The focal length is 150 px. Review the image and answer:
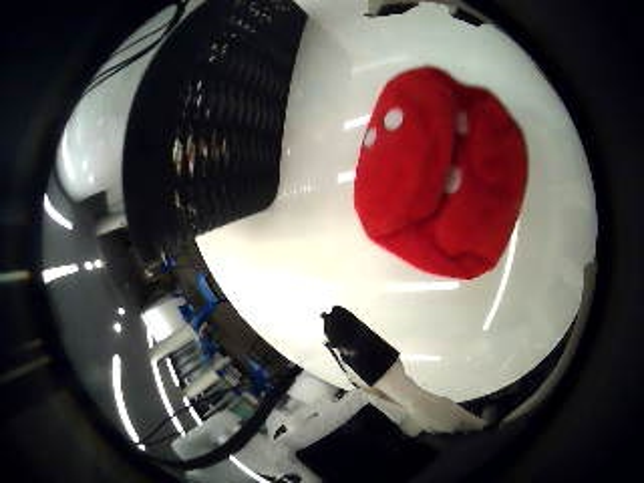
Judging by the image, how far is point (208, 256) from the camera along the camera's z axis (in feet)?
1.077

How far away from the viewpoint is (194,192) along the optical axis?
80 mm

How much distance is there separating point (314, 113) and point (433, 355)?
11.27 inches

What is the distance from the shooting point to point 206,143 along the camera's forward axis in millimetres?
75

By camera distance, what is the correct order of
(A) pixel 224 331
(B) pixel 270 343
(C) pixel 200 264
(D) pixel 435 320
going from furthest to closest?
(A) pixel 224 331, (C) pixel 200 264, (B) pixel 270 343, (D) pixel 435 320

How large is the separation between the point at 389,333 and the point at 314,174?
7.22 inches

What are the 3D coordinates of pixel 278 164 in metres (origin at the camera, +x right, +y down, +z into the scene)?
(-0.043, -0.078, 0.147)

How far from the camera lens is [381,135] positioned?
2.63 inches

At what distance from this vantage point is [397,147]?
2.44 inches

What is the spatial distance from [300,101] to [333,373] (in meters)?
0.397

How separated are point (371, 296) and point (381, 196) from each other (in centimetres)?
10.6

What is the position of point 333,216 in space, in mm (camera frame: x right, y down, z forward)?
(13, -20, 138)

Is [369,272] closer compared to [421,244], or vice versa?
[421,244]

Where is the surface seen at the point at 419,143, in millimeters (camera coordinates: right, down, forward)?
(47, -44, 55)

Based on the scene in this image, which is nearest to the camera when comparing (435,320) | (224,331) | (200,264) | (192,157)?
(192,157)

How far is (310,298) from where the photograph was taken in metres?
0.183

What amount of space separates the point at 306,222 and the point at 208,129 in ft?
0.386

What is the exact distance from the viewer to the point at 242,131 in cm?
9.6

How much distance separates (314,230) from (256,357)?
3410 millimetres

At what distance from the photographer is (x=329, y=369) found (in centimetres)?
21.5

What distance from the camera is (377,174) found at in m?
0.073

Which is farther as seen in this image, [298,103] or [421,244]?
[298,103]

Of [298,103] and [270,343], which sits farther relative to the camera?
[270,343]
